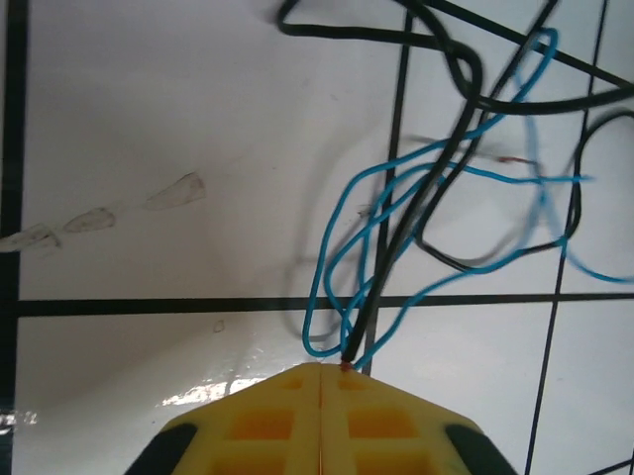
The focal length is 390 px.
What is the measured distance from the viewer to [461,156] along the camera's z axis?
0.457 feet

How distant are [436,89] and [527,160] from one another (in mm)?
54

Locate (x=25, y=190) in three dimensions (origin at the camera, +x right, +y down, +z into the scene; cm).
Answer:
(-6.4, -1.1, 8.6)

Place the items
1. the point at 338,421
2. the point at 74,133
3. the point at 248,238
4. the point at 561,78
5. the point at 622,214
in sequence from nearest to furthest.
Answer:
the point at 338,421 → the point at 74,133 → the point at 248,238 → the point at 561,78 → the point at 622,214

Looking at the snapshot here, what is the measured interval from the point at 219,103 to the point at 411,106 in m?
0.063

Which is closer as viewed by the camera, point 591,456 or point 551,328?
point 551,328

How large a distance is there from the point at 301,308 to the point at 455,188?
70 mm

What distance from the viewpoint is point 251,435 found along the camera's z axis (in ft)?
0.243

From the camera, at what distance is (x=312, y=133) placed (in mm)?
114

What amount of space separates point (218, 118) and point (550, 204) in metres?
0.142

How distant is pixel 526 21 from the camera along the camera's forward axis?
145mm

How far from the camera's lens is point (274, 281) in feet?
0.376

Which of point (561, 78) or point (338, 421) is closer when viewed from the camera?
point (338, 421)

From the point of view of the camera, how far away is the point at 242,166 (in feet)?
0.348

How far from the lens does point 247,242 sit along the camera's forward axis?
0.359ft

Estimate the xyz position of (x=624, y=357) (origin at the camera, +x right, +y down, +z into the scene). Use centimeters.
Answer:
(16.8, 6.4, 21.0)

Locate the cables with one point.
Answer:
[416,213]

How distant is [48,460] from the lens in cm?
9.4
